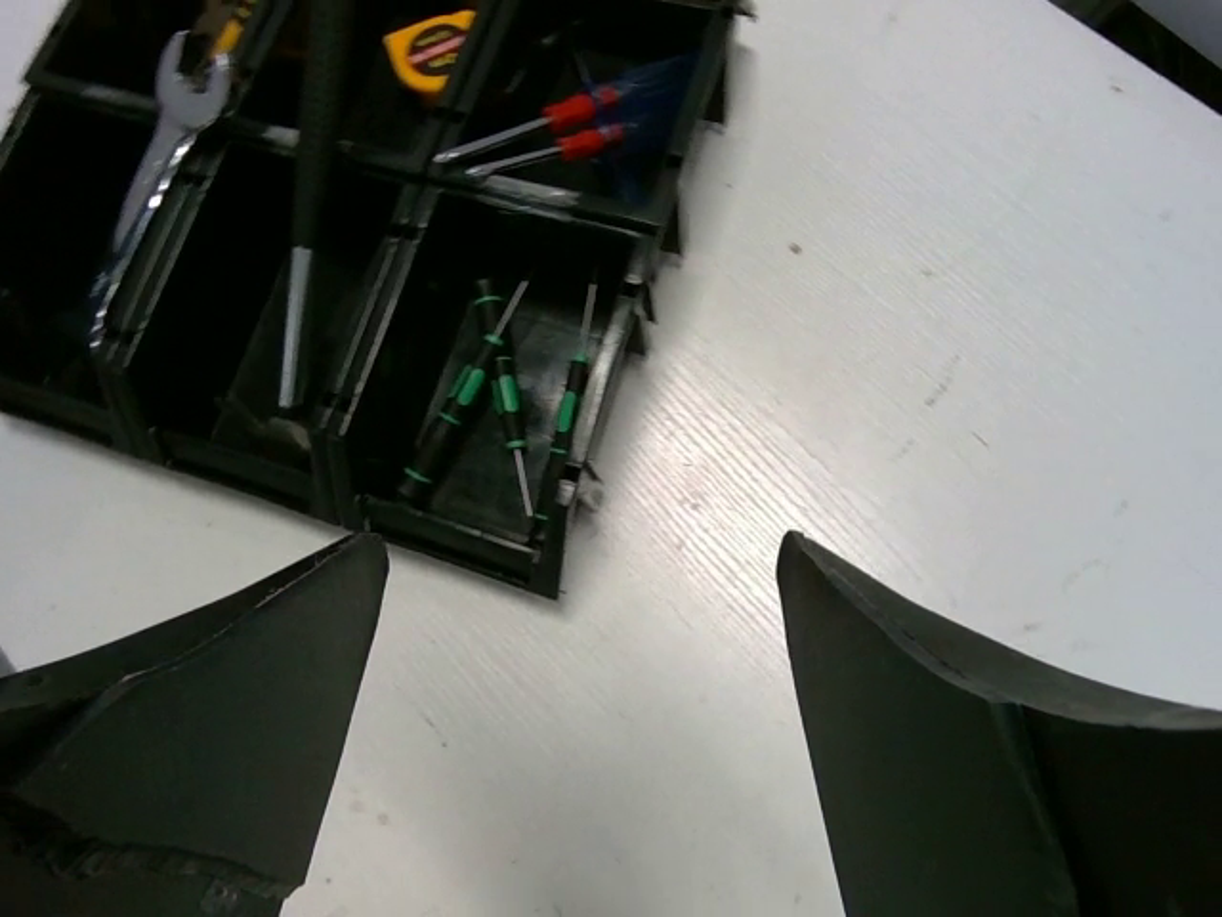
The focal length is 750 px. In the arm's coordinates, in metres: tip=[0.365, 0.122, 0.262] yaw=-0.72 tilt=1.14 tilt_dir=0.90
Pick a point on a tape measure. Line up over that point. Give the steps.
Tape measure: pixel (422, 48)
Spot straight below the gripper: (642, 622)
Offset right in the image ~ -0.130 m
Offset up in the image ~ 0.334 m
Image right, in the arm's axes = (cos(yaw), sin(yaw)) = (cos(-0.72), sin(-0.72)) = (0.752, -0.659)
Image up, in the arm's axes = (-sin(yaw), cos(yaw)) = (0.659, 0.752)
Move = offset right * image right + offset up * image up = -0.130 * (0.752, -0.659) + 0.334 * (0.659, 0.752) = (0.122, 0.337) m
New position = tip + move = (0.365, 0.122) + (0.122, 0.337) = (0.487, 0.459) m
Distance to move = sqrt(0.122**2 + 0.337**2) = 0.358 m
Lined up already (within 0.02 m)? 0.358 >= 0.02, so no
